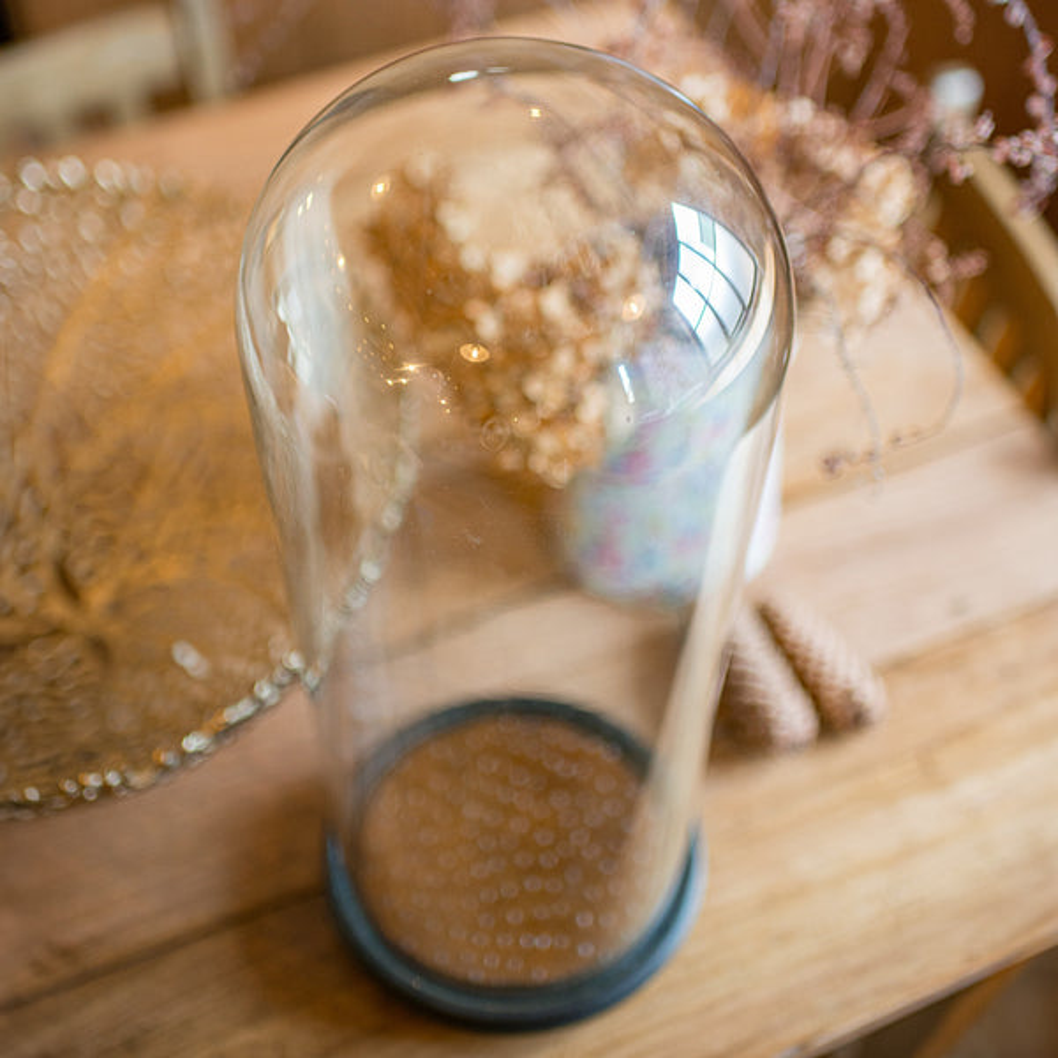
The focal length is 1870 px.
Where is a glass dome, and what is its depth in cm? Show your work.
Location: (514, 498)
Opposite edges: (514, 39), (514, 1020)
Span in the image = 1020 - 39 = 981 px
True span ≈ 31.5 cm
Distance = focal length * true span / span in the image = 1870 * 31.5 / 981 = 60.0 cm
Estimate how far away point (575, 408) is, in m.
0.595
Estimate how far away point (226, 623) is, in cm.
65.6
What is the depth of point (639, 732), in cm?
68.0
